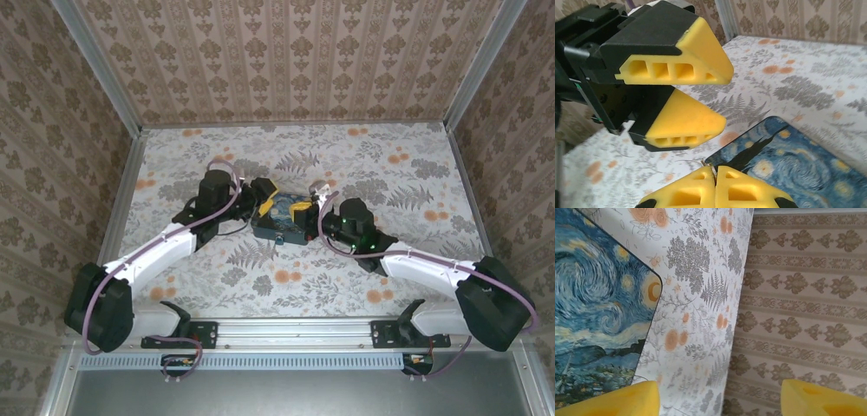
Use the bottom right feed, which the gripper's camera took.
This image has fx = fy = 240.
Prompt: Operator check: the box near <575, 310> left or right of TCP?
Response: Looks like left.

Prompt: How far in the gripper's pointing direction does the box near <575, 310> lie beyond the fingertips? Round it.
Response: 3 inches ahead.

